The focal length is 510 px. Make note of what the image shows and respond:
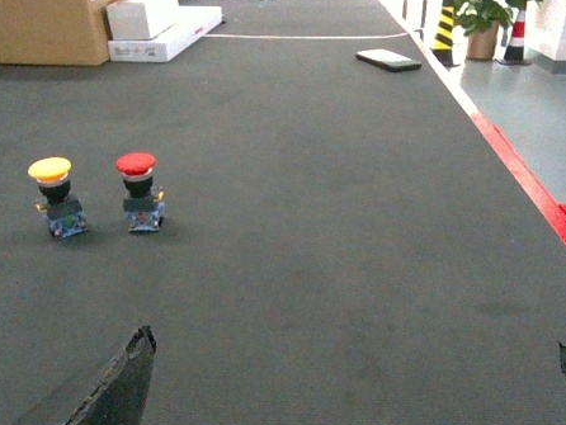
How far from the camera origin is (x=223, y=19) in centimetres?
169.3

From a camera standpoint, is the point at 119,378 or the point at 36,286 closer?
the point at 119,378

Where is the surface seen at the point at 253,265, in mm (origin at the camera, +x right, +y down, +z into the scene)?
(-28, 52, 492)

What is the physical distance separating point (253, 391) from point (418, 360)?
0.413 ft

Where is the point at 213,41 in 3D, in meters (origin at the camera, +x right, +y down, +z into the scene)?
(-0.186, -0.465, 1.409)

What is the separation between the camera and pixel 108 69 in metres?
1.159

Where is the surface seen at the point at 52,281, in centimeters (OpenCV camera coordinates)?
(-21.1, 6.3, 47.8)

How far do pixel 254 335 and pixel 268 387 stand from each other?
5.5 cm

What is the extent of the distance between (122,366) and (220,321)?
0.346 metres

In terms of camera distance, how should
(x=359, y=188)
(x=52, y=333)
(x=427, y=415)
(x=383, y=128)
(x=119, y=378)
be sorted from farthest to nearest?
(x=383, y=128) > (x=359, y=188) > (x=52, y=333) > (x=427, y=415) > (x=119, y=378)

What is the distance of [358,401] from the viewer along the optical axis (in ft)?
1.146

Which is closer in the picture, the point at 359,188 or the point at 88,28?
the point at 359,188

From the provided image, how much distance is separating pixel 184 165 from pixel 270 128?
181 millimetres

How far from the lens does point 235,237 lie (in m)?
0.536

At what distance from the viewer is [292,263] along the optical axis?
49.4 centimetres

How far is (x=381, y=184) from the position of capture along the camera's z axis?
648 mm

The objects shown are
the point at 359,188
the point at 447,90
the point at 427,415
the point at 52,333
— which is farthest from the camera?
the point at 447,90

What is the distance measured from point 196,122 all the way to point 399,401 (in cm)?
62.5

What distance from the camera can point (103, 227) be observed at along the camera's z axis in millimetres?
558

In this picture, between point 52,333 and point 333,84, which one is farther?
point 333,84

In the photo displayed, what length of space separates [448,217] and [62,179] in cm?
41.0

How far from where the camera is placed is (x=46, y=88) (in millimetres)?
1035

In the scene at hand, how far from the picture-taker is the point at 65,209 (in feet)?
1.731
